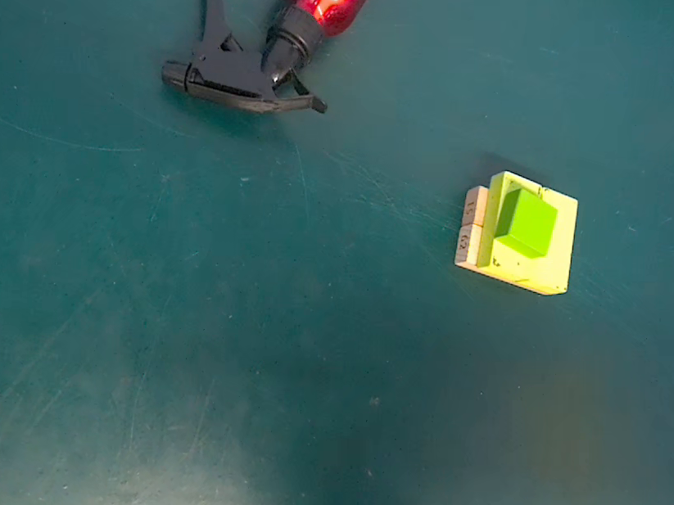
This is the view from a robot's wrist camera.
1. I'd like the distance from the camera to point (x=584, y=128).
Point (x=584, y=128) sits about 42.8 cm away.
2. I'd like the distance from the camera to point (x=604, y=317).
Point (x=604, y=317) sits about 41.5 cm away.
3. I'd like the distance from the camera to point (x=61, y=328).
Point (x=61, y=328) sits about 27.9 cm away.
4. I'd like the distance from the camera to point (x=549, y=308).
Point (x=549, y=308) sits about 39.8 cm away.
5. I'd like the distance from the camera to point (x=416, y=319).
Point (x=416, y=319) sits about 35.7 cm away.
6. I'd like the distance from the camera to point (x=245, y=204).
Point (x=245, y=204) sits about 32.2 cm away.
